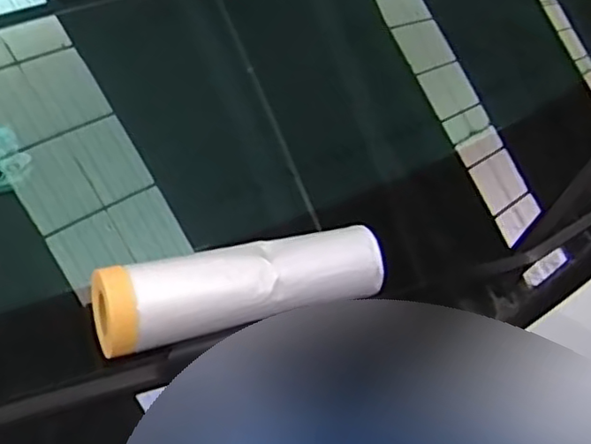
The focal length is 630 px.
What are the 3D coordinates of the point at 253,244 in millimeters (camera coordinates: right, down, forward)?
(-29, 16, 433)

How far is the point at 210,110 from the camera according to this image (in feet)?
8.77

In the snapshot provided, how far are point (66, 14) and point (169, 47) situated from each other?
43.8 cm

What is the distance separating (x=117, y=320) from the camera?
0.37 m

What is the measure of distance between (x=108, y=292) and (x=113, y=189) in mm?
2487

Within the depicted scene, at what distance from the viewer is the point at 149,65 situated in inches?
104.84

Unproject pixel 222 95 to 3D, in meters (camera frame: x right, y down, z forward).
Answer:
(-0.316, -0.542, 2.673)

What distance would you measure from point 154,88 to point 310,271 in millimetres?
2409

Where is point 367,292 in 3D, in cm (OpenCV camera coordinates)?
(5.2, 5.1, 45.7)

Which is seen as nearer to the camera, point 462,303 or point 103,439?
point 103,439

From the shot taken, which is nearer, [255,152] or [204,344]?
[204,344]

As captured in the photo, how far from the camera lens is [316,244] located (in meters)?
0.45

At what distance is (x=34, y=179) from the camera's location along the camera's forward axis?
107.87 inches

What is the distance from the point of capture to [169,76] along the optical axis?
8.765 ft

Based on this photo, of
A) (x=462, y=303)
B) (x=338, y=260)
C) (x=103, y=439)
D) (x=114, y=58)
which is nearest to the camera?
(x=103, y=439)

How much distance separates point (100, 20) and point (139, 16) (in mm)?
164

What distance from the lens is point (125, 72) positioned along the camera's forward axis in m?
2.66

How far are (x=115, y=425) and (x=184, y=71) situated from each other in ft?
8.04

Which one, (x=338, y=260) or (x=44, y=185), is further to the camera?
(x=44, y=185)

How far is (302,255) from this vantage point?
43.5 centimetres

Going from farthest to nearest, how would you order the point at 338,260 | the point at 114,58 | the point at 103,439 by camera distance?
the point at 114,58, the point at 338,260, the point at 103,439

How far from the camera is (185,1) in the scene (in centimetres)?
262.7

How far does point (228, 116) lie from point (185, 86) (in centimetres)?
22.7
